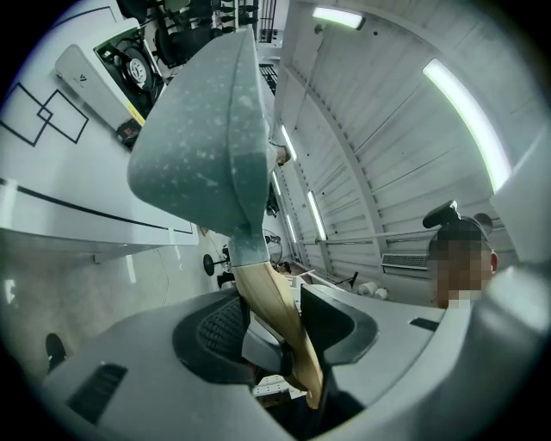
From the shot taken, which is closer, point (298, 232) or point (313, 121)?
point (313, 121)

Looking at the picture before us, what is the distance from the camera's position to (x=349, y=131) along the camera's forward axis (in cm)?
169.3

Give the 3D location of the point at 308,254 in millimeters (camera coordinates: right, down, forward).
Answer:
(1265, 1287, 4703)

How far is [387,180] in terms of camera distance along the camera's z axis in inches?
54.15

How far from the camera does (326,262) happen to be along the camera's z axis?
344.7 centimetres

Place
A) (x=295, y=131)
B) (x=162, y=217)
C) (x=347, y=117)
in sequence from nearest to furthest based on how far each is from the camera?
1. (x=162, y=217)
2. (x=347, y=117)
3. (x=295, y=131)

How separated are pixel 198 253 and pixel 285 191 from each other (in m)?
3.790

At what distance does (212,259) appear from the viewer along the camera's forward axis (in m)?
2.296

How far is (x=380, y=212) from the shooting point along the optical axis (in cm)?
162.0

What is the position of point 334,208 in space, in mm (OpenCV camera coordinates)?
(1357, -262, 2800)

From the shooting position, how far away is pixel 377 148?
1362mm

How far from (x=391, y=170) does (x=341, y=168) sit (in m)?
1.014

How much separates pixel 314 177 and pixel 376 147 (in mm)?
1902

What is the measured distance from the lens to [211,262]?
7.295ft

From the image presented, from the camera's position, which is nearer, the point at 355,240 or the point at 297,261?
the point at 355,240

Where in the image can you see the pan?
[202, 146]

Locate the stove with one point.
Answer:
(129, 60)

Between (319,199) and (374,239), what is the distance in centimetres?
188.8

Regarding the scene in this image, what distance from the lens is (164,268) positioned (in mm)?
1084
